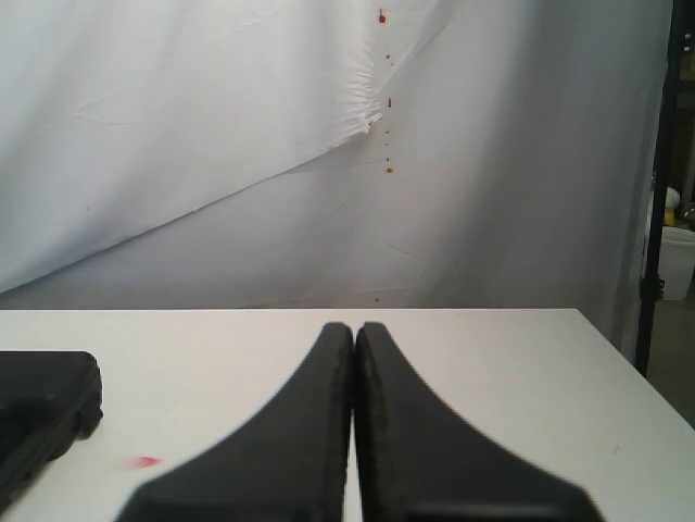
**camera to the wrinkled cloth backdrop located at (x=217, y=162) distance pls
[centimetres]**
94.1

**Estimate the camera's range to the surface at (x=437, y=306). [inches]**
41.2

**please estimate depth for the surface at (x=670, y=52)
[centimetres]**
91.7

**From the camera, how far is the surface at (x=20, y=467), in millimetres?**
381

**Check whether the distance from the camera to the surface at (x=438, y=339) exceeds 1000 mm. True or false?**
false

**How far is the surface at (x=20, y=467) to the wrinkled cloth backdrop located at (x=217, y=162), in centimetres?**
63.3

